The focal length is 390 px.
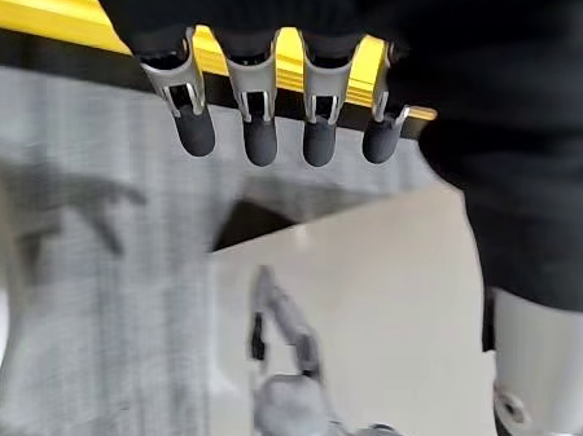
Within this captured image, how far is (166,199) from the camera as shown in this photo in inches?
24.26

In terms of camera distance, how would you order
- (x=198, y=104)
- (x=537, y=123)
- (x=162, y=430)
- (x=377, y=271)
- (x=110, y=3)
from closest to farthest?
(x=537, y=123) → (x=110, y=3) → (x=198, y=104) → (x=377, y=271) → (x=162, y=430)

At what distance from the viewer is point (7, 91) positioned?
547mm

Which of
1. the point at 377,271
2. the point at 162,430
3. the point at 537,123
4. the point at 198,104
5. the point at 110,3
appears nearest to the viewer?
the point at 537,123

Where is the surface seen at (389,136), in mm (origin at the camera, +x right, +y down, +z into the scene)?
(39, -32, 156)

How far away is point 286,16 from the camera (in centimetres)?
7.1

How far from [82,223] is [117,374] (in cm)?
21.3

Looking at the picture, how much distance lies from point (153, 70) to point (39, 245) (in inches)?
19.35

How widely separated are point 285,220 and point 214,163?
0.16 metres

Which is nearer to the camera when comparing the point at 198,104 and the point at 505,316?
the point at 505,316

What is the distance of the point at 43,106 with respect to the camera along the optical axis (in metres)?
0.56

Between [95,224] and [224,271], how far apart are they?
7.41 inches

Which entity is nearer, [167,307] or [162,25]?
[162,25]

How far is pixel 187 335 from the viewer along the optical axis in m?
0.58

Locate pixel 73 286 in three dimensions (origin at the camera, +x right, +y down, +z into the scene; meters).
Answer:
(-0.289, 0.092, 0.525)

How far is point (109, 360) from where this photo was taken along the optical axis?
1.726 feet

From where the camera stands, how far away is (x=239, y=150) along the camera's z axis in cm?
71.0

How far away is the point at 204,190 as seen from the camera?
0.65m

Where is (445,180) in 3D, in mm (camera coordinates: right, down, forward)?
(23, -6, 59)

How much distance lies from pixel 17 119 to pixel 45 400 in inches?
14.43

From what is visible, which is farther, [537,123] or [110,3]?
[110,3]

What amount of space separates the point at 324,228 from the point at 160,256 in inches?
12.54

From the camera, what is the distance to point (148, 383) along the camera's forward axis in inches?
21.31
